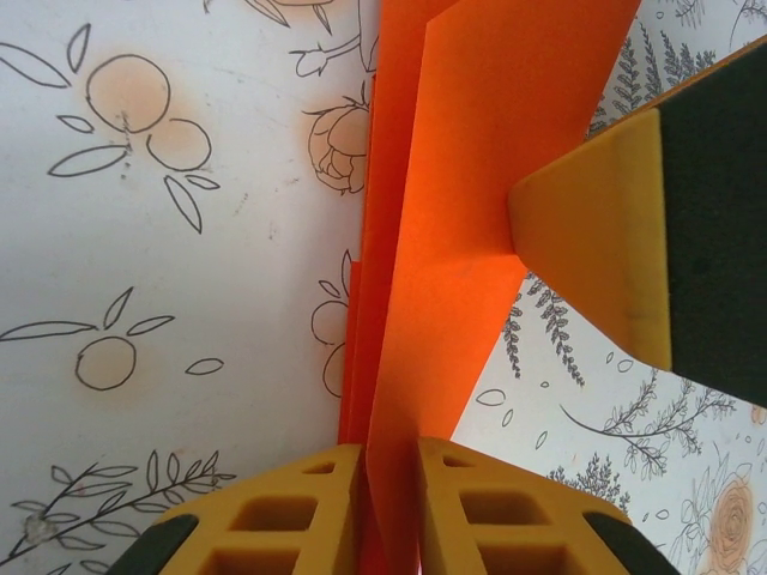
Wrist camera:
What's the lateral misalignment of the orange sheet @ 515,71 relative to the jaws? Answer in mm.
Right by 25mm
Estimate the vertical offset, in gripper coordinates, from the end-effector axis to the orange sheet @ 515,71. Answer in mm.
Up by 71mm
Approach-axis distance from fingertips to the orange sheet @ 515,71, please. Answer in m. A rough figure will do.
0.03m
